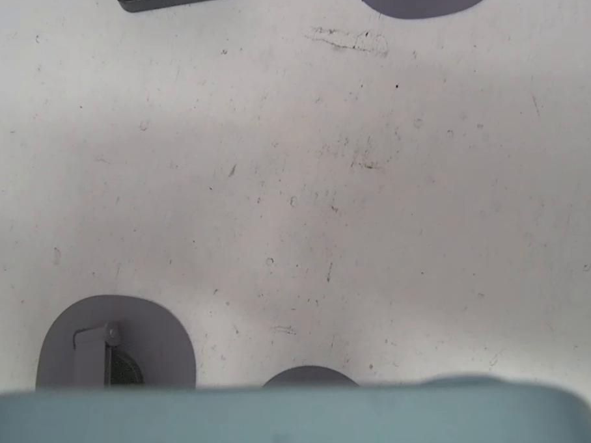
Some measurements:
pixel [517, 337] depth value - 8.0 in
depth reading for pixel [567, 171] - 8.4 in
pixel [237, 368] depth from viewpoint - 8.2 in
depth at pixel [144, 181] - 8.8 in
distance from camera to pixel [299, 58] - 9.0 in
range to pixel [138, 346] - 8.3 in
